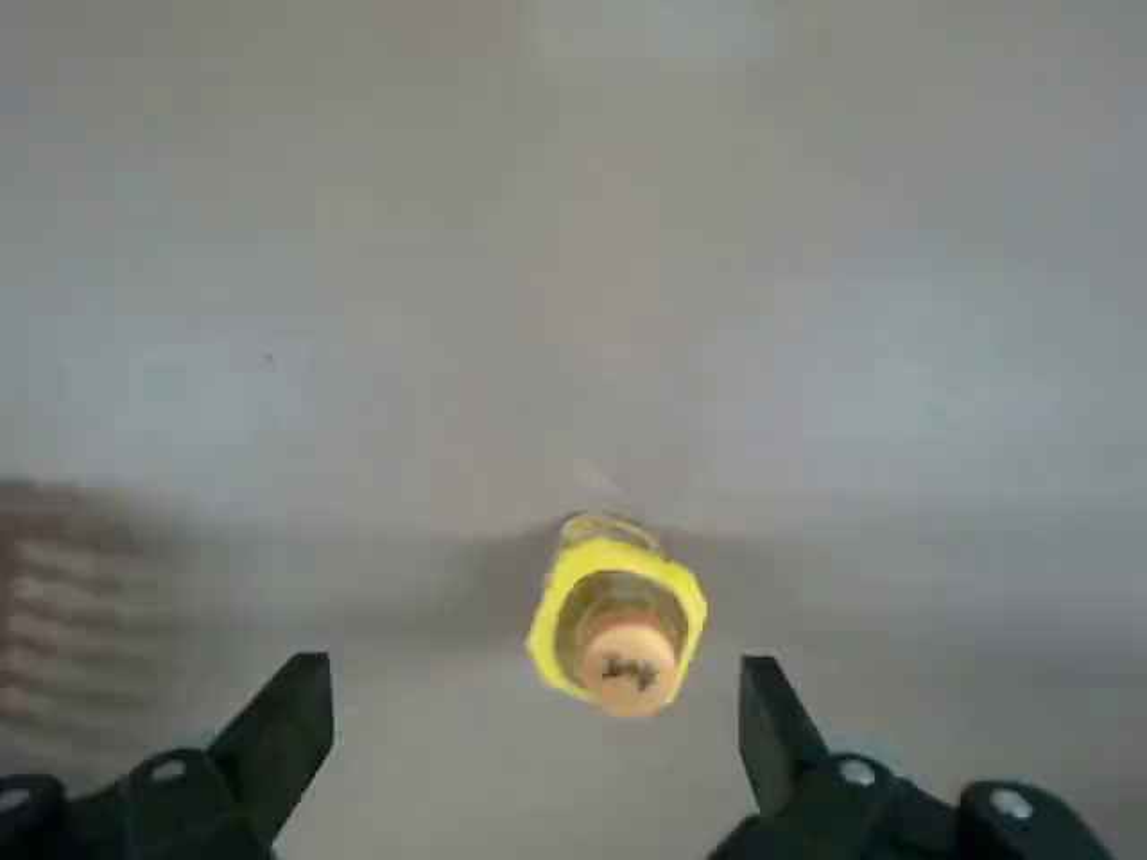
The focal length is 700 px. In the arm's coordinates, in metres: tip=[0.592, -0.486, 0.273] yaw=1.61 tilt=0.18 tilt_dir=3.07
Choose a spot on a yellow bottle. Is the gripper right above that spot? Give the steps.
Yellow bottle: at (586, 658)
Spot straight below the gripper: (558, 566)
Error right in the picture ≈ 0.012 m
Error up in the picture ≈ -0.027 m
Picture right, in the arm's axes = (cos(yaw), sin(yaw)) = (cos(1.61), sin(1.61)) = (-0.039, 0.999)
Picture up, in the arm's axes = (-sin(yaw), cos(yaw)) = (-0.999, -0.039)
Move = error right × picture right + error up × picture up = 0.012 × (-0.039, 0.999) + (-0.027) × (-0.999, -0.039) = (0.027, 0.013) m
Goal = tip + move = (0.592, -0.486) + (0.027, 0.013) = (0.619, -0.473) m
Distance to move = √(0.027² + 0.013²) = 0.030 m
Lined up (within 0.02 m)? 0.030 ≥ 0.02, so no
